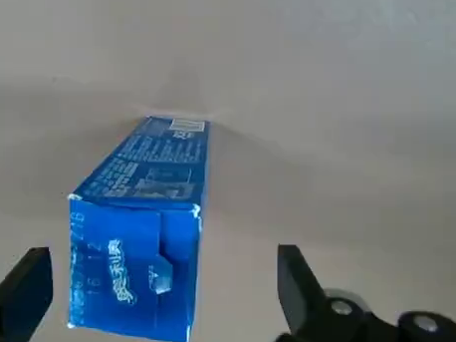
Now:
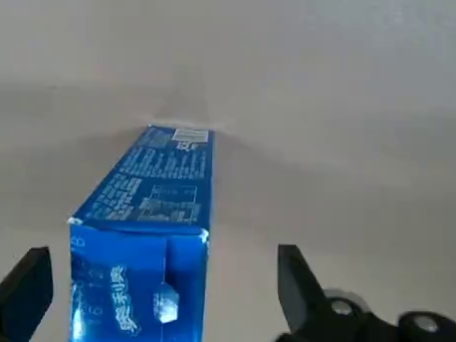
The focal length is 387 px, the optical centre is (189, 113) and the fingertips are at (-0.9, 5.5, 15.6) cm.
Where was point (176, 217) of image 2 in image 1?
[169, 195]
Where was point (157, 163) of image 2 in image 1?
[154, 149]
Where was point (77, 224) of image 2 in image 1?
[76, 200]
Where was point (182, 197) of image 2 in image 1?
[177, 179]
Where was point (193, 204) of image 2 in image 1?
[187, 184]
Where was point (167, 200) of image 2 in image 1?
[162, 181]
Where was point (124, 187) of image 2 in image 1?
[122, 170]
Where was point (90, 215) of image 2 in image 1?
[89, 193]
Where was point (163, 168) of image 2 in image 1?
[160, 153]
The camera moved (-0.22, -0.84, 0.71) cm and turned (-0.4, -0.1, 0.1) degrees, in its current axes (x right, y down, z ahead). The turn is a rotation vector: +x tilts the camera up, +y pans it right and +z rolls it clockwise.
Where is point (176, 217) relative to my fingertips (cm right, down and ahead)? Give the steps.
In image 1: (169, 195)
Lens distortion: small
Corrected for the turn = (169, 195) rotated by (0.4, 0.1, -0.1) degrees = (170, 192)
Shift in y = 192 - 217 = -25 px
Pixels from centre = 192 - 113 = 79 px
Depth = (focal length * move down - pixels from centre * move ahead) / shift = (387 * (-0.84) - 79 * 0.71) / (-25) = (-325.08 - 56.09) / (-25) = -381.17 / (-25) = 15.2 cm
Right of the camera = (x - centre x) * depth / focal length = (176 - 189) * 15.2 / 387 = -0.5 cm
Down from the camera = (y - centre y) * depth / focal length = (217 - 113) * 15.2 / 387 = 4.1 cm
From the fingertips = (right, down, depth) - fingertips = (-0.5, 4.1, 15.2) - (-0.9, 5.5, 15.6) = (0.4, -1.4, -0.4) cm
Would closing now pinch that exact spot? maybe
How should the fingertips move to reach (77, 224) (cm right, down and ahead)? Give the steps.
In image 1: (76, 200)
Lens distortion: small
Corrected for the turn = (76, 200) rotated by (0.4, 0.1, -0.1) degrees = (77, 197)
Shift in y = 197 - 224 = -27 px
Pixels from centre = 197 - 113 = 84 px
Depth = (focal length * move down - pixels from centre * move ahead) / shift = (387 * (-0.84) - 84 * 0.71) / (-27) = (-325.08 - 59.64) / (-27) = -384.72 / (-27) = 14.2 cm
Right of the camera = (x - centre x) * depth / focal length = (77 - 189) * 14.2 / 387 = -4.1 cm
Down from the camera = (y - centre y) * depth / focal length = (224 - 113) * 14.2 / 387 = 4.1 cm
From the fingertips = (right, down, depth) - fingertips = (-4.1, 4.1, 14.2) - (-0.9, 5.5, 15.6) = (-3.2, -1.4, -1.4) cm
Would closing now pinch that exact spot? maybe
